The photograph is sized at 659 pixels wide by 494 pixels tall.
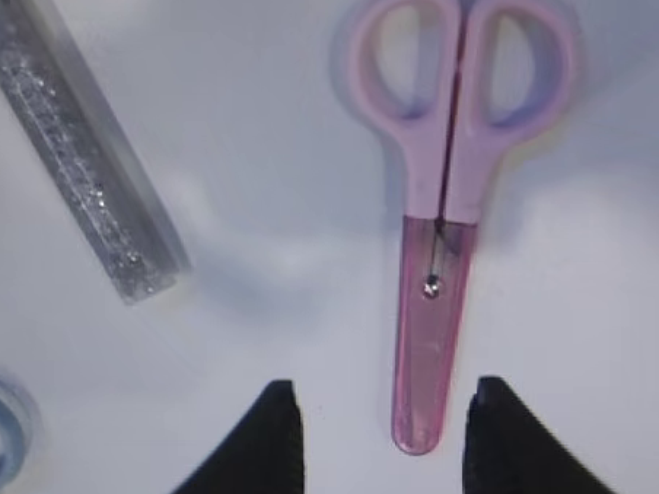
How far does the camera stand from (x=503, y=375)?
190mm

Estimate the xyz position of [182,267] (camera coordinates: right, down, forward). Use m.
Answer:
(-0.040, 0.006, 0.200)

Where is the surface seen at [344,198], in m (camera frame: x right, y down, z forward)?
(0.004, -0.012, 0.184)

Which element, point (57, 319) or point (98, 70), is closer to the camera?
point (98, 70)

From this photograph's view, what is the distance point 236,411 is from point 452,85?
11.2 cm

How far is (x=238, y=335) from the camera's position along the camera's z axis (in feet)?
0.67

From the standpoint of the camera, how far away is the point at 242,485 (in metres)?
0.09

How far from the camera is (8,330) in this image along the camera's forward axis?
21.9 cm

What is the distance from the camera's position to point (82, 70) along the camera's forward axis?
0.19 m

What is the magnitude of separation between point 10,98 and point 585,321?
15.4 centimetres

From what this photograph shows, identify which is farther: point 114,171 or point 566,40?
point 114,171

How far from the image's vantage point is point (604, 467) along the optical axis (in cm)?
19.2

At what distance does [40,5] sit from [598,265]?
154mm

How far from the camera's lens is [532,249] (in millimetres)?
178

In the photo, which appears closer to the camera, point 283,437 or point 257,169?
point 283,437

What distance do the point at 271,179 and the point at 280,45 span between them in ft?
0.11

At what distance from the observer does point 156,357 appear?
0.21 meters
